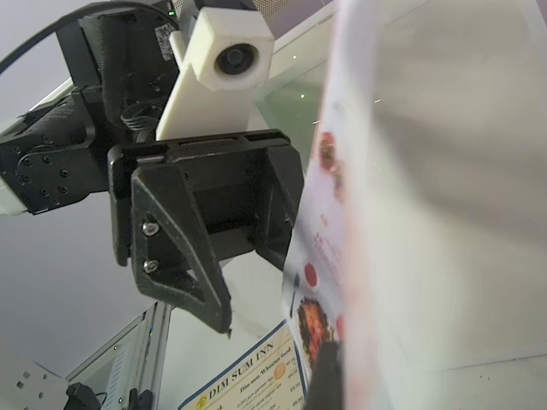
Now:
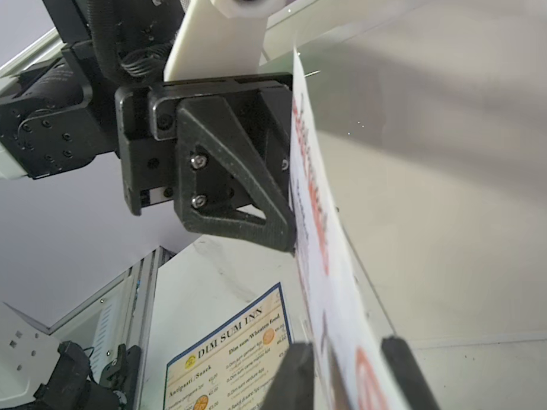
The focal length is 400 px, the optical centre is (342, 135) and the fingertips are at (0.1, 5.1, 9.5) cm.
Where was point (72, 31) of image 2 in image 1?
[83, 77]
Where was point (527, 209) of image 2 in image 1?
[531, 227]
